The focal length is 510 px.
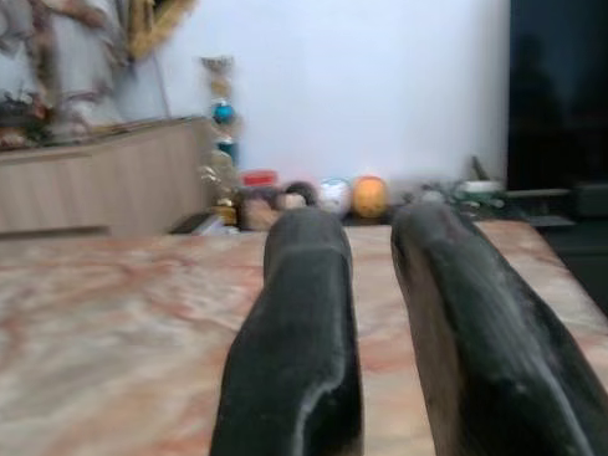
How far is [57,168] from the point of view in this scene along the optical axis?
101.4 cm

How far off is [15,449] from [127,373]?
0.109 m

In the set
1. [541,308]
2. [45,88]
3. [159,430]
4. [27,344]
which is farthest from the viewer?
[45,88]

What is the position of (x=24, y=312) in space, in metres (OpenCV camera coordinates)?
(-0.359, 0.109, 0.638)

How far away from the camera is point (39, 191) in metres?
1.037

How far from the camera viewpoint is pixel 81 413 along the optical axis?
41.3 centimetres

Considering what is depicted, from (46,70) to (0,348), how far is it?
3.146ft

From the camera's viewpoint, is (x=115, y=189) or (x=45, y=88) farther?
(x=45, y=88)

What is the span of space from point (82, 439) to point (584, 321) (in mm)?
455

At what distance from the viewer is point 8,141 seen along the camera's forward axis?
1.070 meters

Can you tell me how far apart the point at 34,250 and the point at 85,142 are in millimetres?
248

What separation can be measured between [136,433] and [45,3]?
1.223 m

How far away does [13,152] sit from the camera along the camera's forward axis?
1.034m

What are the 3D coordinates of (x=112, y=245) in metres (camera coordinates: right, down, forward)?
(-0.337, 0.032, 0.880)

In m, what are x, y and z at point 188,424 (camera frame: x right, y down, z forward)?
(-0.089, 0.153, 0.382)

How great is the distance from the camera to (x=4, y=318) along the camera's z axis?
0.628 metres

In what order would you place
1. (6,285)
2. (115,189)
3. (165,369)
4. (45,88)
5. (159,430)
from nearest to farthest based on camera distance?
(159,430) < (165,369) < (6,285) < (115,189) < (45,88)

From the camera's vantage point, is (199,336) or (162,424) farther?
(199,336)

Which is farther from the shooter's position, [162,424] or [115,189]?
[115,189]

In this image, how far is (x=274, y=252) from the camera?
0.091 m

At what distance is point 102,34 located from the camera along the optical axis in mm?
1307

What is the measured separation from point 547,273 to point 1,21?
138.1cm

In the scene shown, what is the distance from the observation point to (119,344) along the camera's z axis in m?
0.521
